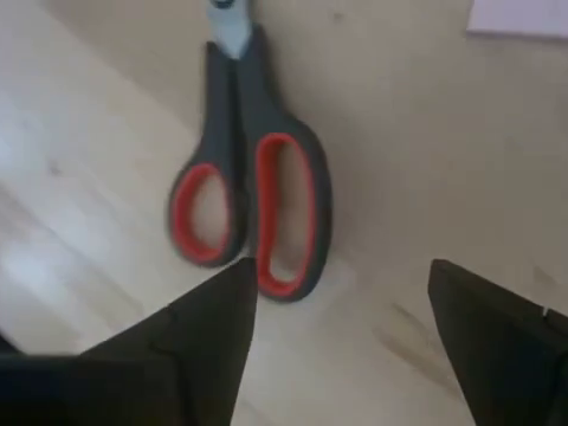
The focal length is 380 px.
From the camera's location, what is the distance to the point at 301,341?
6.97 inches

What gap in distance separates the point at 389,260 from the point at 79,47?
0.165 meters

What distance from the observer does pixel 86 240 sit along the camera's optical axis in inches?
8.26

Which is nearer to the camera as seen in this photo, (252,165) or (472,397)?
(472,397)

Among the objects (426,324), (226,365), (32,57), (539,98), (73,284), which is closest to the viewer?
(226,365)

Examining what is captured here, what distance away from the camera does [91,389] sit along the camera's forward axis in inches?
1.46

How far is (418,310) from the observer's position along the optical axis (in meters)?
0.151

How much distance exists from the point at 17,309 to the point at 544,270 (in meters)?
0.287

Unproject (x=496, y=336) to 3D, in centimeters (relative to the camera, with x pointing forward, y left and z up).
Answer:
(6.9, -4.0, -2.3)

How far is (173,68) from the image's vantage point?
163 mm

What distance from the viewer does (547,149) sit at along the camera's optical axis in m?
0.120

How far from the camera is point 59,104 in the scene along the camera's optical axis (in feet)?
0.628

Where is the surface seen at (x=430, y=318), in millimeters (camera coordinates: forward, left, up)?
(151, -59, -43)

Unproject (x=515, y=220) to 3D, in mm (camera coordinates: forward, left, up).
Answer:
(129, -82, -3)

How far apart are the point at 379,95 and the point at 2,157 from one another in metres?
0.201

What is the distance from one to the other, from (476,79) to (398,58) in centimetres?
2.7

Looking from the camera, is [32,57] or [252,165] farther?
[32,57]

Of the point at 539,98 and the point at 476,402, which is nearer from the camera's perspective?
the point at 476,402

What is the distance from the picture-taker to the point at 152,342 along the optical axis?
60mm

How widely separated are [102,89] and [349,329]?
6.08 inches

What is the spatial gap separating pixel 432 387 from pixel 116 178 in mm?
173

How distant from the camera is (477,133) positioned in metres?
0.126

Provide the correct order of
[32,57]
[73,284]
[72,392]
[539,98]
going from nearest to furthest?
1. [72,392]
2. [539,98]
3. [32,57]
4. [73,284]
